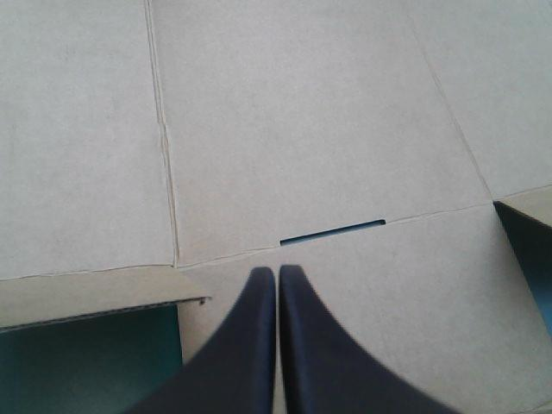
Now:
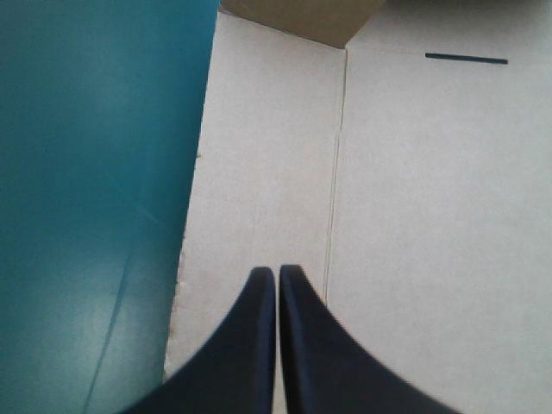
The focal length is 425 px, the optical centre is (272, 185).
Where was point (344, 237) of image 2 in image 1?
[167, 62]
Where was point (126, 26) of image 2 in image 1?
out of view
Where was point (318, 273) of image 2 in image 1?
[147, 99]
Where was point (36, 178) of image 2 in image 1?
out of view
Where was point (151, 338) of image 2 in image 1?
out of view
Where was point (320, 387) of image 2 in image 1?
on the gripper
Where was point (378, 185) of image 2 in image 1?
[189, 12]
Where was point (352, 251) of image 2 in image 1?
[177, 72]
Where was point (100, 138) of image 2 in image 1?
out of view
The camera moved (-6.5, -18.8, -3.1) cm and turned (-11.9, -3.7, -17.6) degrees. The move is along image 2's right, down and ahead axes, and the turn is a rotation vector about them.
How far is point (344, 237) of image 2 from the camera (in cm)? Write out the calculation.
Match in image 1: (167, 62)
Lens distortion: small
With the camera's turn undone = (167, 62) rotated by (11.9, 3.7, 17.6) degrees = (246, -63)
Shift in y = -63 − 237 = -300 px
Pixels from centre = -63 − 185 = -248 px
Depth = (focal length × move down − pixels from centre × move ahead) / shift = (425 × (-18.8) − (-248) × (-3.1)) / (-300) = (-7990 − 768.8) / (-300) = -8758.8 / (-300) = 29.2 cm
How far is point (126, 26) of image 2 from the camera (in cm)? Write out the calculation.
Match in image 1: out of view, so can't triangulate
Depth ≈ 32.3 cm
